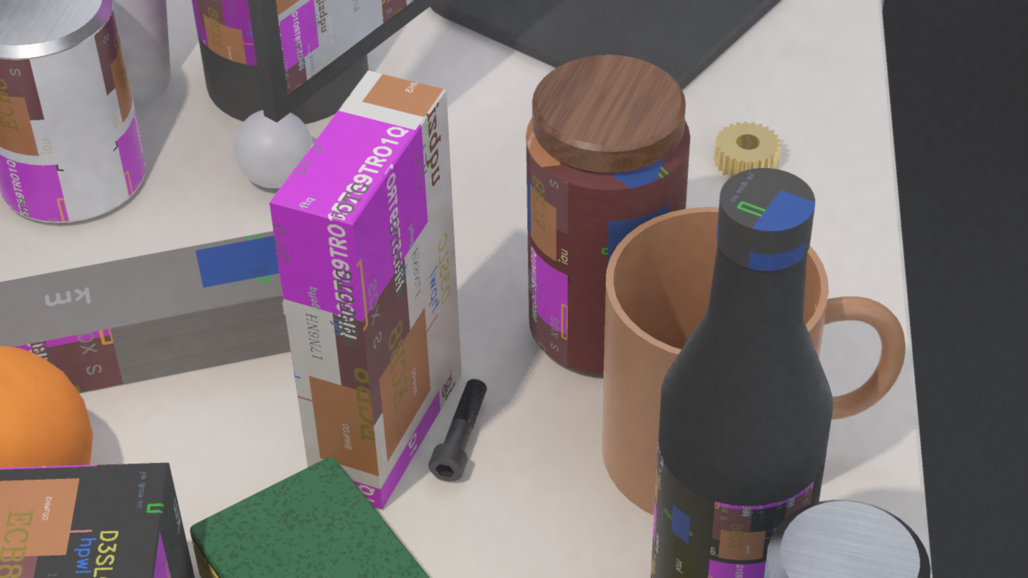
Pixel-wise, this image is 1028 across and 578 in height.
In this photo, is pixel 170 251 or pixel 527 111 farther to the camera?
pixel 527 111

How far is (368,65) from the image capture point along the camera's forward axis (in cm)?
101.7

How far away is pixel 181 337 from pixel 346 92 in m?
0.20

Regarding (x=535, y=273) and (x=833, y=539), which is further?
(x=535, y=273)

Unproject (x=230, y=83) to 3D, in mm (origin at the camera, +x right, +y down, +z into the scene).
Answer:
(-147, -107, 970)

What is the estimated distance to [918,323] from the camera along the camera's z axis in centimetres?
207.0

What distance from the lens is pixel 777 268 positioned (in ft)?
1.93

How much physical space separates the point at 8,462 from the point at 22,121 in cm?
20.6

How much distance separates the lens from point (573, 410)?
0.83 m

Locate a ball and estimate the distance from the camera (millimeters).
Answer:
(270, 148), 918 millimeters

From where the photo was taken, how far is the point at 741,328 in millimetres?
608

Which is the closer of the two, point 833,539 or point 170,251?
point 833,539

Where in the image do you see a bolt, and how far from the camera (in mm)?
(458, 434), 809 mm

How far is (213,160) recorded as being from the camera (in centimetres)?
96.3

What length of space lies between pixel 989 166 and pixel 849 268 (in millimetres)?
1430

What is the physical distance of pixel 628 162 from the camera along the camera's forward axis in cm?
75.9

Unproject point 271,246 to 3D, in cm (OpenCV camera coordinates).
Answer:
(-11.2, -1.9, 85.9)

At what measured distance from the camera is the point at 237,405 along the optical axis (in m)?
0.84

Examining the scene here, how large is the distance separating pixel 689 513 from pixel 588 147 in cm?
16.9
